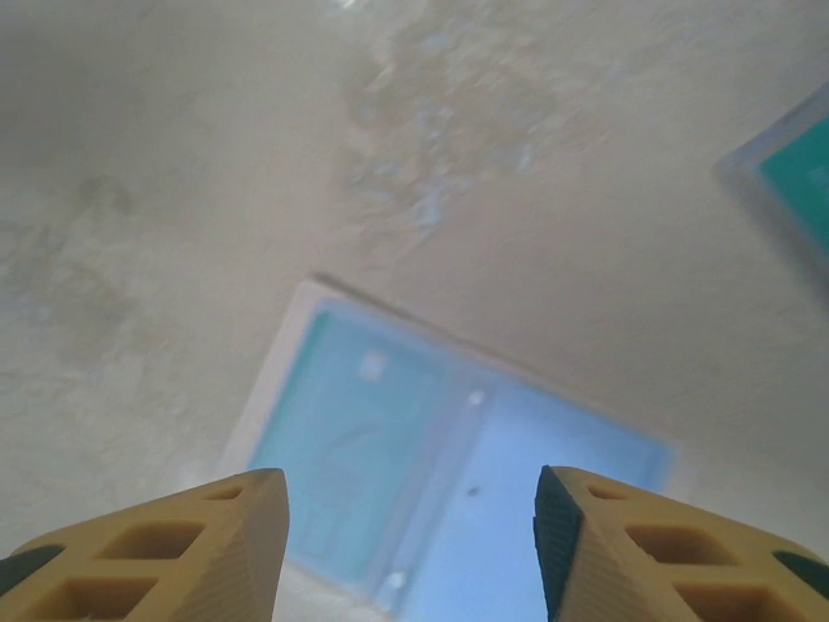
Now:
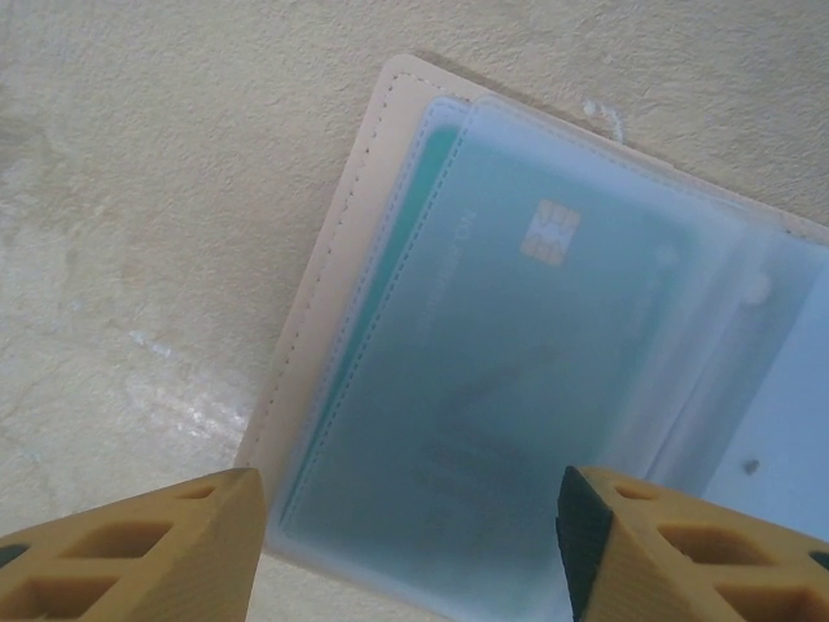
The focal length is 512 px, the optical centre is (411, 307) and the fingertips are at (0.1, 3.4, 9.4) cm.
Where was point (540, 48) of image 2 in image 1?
[378, 273]
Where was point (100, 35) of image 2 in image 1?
[173, 260]
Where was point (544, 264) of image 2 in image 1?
[370, 380]
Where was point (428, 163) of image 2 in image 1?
[316, 328]
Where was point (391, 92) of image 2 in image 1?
[303, 293]
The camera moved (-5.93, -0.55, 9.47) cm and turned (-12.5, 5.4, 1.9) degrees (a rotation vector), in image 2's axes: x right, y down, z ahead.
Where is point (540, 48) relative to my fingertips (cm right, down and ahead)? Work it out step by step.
Same point in image 1: (378, 273)
Lens distortion: small
Corrected for the turn = (378, 273) rotated by (12.5, -5.4, -1.9) degrees = (324, 158)
Disparity in x = 324 − 540 = -216 px
Pixels from centre = 324 − 411 = -87 px
Depth = (focal length × move right − pixels from centre × move ahead) ÷ disparity = (512 × (-5.93) − (-87) × 9.47) ÷ (-216) = (-3036.16 − (-823.89)) ÷ (-216) = -2212.27 ÷ (-216) = 10.2 cm
Right of the camera = (x − centre x) × depth ÷ focal length = (540 − 411) × 10.2 ÷ 512 = 2.6 cm
Down from the camera = (y − centre y) × depth ÷ focal length = (48 − 307) × 10.2 ÷ 512 = -5.2 cm
Offset = (right, down, depth) − fingertips = (2.6, -5.2, 10.2) − (0.1, 3.4, 9.4) = (2.5, -8.6, 0.8) cm
If I closed now, would that point be between the fingertips? no
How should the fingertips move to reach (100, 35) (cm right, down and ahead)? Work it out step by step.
Same point in image 1: (173, 260)
Lens distortion: small
Corrected for the turn = (173, 260) rotated by (12.5, -5.4, -1.9) degrees = (95, 147)
Disparity in y = 147 − 35 = 112 px
Pixels from centre = 147 − 307 = -160 px
Depth = (focal length × move down − pixels from centre × move ahead) ÷ disparity = (512 × (-0.55) − (-160) × 9.47) ÷ 112 = (-281.6 − (-1515.2)) ÷ 112 = 1233.6 ÷ 112 = 11.0 cm
Right of the camera = (x − centre x) × depth ÷ focal length = (100 − 411) × 11.0 ÷ 512 = -6.7 cm
Down from the camera = (y − centre y) × depth ÷ focal length = (35 − 307) × 11.0 ÷ 512 = -5.8 cm
Offset = (right, down, depth) − fingertips = (-6.7, -5.8, 11.0) − (0.1, 3.4, 9.4) = (-6.8, -9.2, 1.6) cm
If I closed now, would that point be between the fingertips? no
